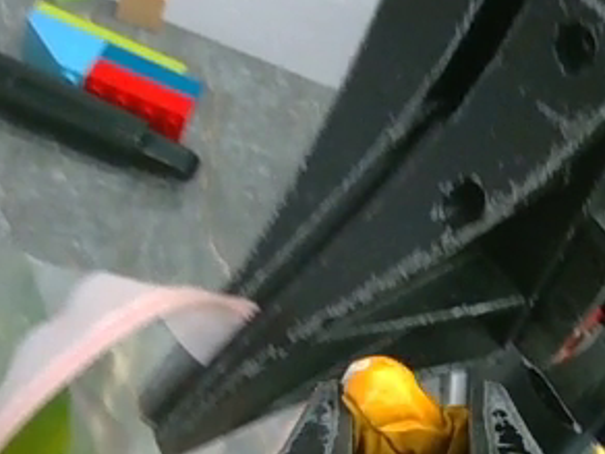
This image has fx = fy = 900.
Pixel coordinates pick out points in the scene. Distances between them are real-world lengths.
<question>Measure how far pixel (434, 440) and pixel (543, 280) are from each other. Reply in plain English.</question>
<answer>Measured point to point, pixel (434, 440) and pixel (543, 280) are 0.075m apart.</answer>
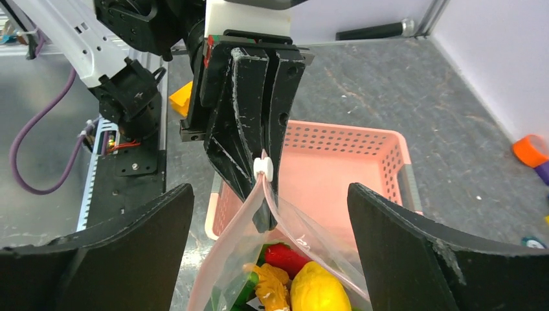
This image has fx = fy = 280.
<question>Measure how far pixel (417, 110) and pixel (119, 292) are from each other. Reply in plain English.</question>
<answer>Measured point to point, pixel (417, 110) and pixel (119, 292) are 0.666m apart.</answer>
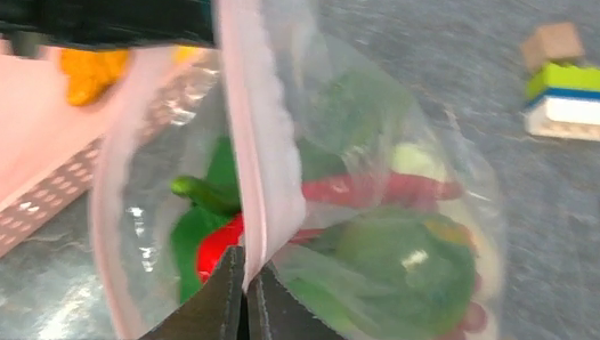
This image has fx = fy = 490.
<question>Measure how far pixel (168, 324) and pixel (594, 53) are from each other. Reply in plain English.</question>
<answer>Measured point to point, pixel (168, 324) and pixel (594, 53) are 0.498m apart.</answer>
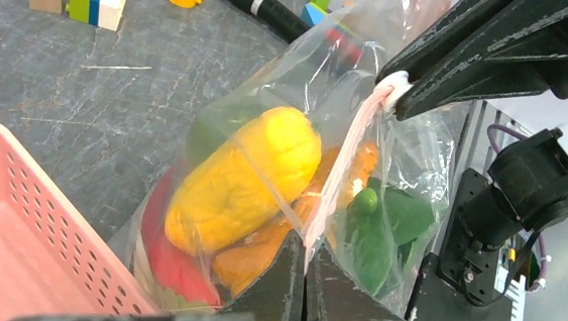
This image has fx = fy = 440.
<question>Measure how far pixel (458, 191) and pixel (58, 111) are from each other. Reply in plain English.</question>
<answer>Measured point to point, pixel (458, 191) and pixel (58, 111) are 0.461m apart.</answer>
